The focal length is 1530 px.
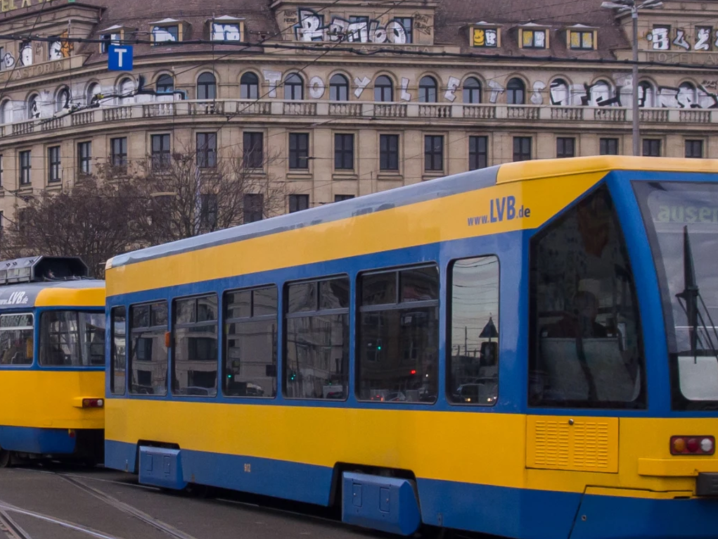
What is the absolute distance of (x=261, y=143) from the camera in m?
71.2

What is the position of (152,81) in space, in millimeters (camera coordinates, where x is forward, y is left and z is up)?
(71544, 9725, 8844)

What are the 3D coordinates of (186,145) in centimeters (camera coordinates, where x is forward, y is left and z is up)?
(6844, 773, 558)

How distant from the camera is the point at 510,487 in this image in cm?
1127

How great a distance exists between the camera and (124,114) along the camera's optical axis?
71388 mm

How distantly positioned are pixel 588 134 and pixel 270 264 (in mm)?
61972

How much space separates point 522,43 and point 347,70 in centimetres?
934

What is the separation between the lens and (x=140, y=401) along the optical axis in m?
18.7

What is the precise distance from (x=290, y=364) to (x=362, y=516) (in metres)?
2.01

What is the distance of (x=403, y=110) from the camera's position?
73.8 m

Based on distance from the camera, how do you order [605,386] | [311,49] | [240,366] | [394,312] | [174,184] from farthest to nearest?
[311,49] > [174,184] > [240,366] > [394,312] > [605,386]

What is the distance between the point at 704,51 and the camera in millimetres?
76972

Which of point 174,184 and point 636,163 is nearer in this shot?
point 636,163

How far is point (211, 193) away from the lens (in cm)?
5034

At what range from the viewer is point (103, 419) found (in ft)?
73.2

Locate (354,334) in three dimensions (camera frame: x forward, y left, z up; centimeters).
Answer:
(1369, 4, -58)

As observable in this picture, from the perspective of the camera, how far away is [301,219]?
1480 cm

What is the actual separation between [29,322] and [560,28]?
5884cm

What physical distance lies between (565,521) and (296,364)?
4.37 m

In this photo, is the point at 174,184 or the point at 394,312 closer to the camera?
the point at 394,312

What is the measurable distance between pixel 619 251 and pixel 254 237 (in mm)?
5610

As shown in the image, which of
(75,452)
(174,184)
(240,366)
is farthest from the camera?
(174,184)

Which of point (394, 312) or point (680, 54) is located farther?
point (680, 54)
